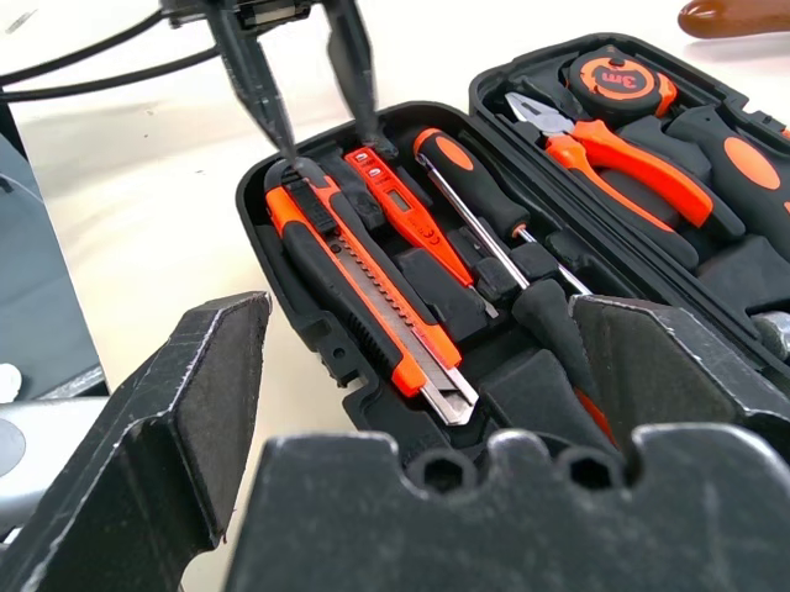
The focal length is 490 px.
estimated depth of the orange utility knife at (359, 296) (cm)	21
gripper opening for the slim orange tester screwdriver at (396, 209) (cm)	2
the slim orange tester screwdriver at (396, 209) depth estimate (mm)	248
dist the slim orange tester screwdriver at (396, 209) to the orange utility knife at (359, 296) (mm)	59
